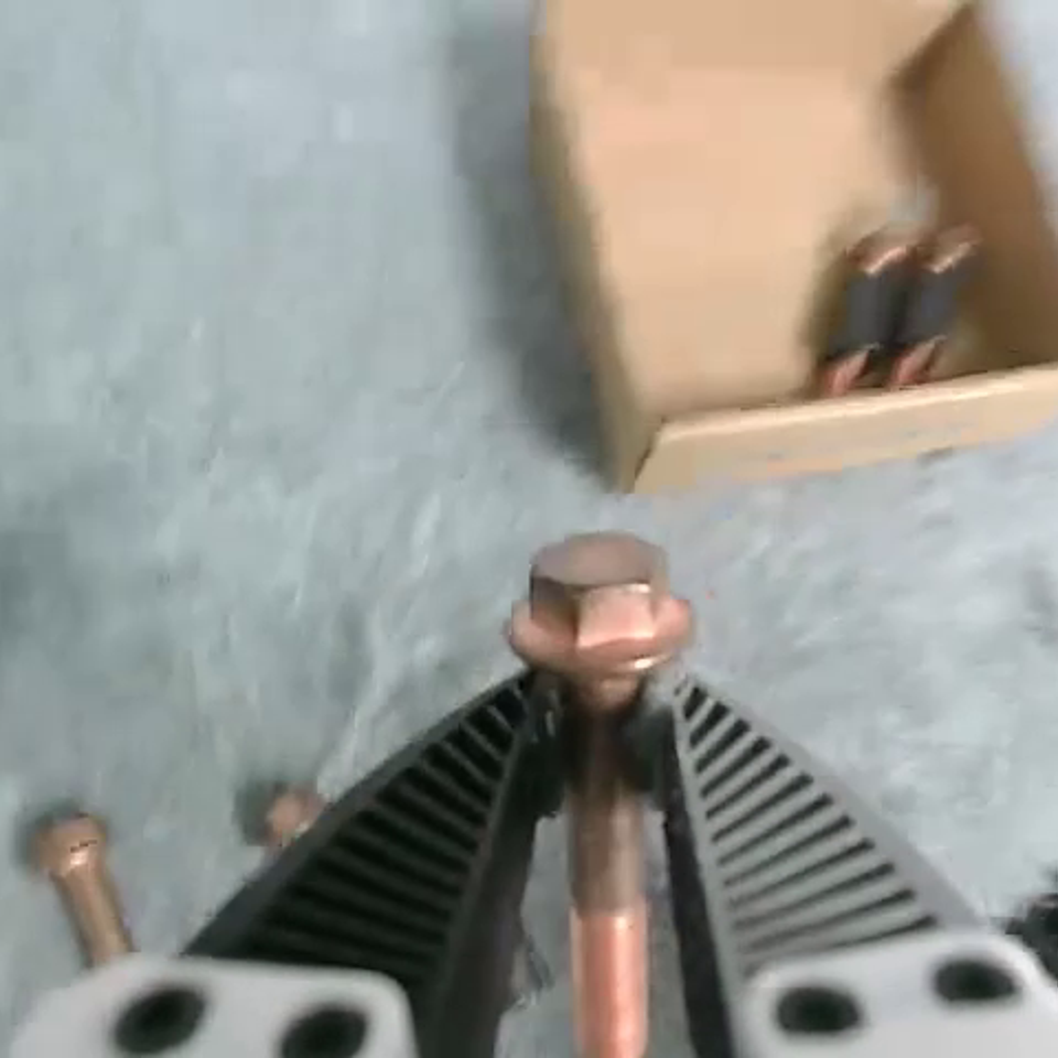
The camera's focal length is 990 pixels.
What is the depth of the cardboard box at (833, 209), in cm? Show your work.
Actual size ≈ 15.7 cm
Edge pixels: (565, 256), (1034, 175)
Size in the image = sqrt((1034 - 565)^2 + (256 - 175)^2) = 476 px
Depth = focal length * actual size / size in the image = 990 * 15.7 / 476 = 32.7 cm
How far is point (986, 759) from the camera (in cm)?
30.5
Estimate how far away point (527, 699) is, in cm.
11.6
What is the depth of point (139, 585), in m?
0.27
